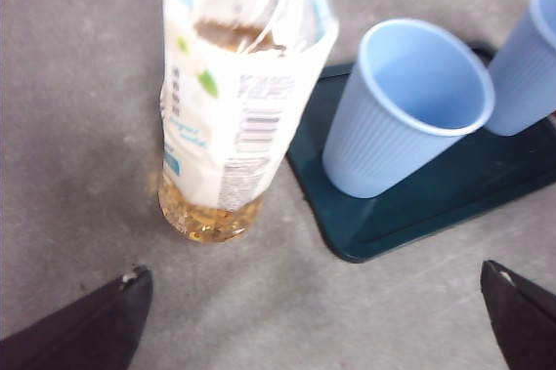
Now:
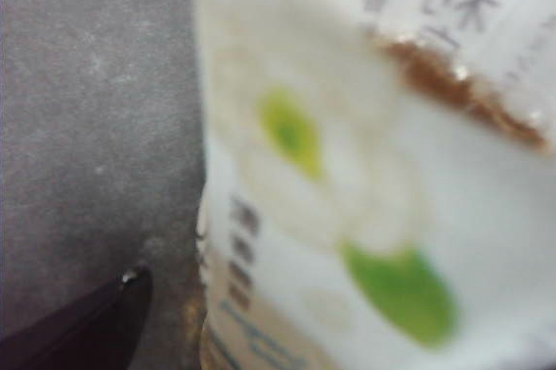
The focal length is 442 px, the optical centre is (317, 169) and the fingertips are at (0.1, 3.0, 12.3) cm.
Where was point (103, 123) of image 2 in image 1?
[94, 64]
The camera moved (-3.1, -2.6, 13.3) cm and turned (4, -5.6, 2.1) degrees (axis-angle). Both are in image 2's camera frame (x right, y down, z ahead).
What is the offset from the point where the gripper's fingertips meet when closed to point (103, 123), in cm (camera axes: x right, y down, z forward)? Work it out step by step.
Match in image 1: (94, 64)
Lens distortion: small
Corrected for the turn = (94, 64) rotated by (-4, 5.6, -2.1) degrees = (145, 107)
Disparity in x = 145 - 103 = 42 px
Pixels from centre = 145 - 317 = -172 px
Depth = (focal length * move right - pixels from centre * move ahead) / disparity = (442 * (-3.1) - (-172) * 13.3) / 42 = (-1370.2 - (-2287.6)) / 42 = 917.4 / 42 = 21.8 cm
Right of the camera = (x - centre x) * depth / focal length = (103 - 317) * 21.8 / 442 = -10.6 cm
Down from the camera = (y - centre y) * depth / focal length = (123 - 169) * 21.8 / 442 = -2.3 cm
Offset = (right, down, depth) - fingertips = (-10.6, -2.3, 21.8) - (0.1, 3.0, 12.3) = (-10.7, -5.3, 9.5) cm
Would the fingertips close on that exact spot? no
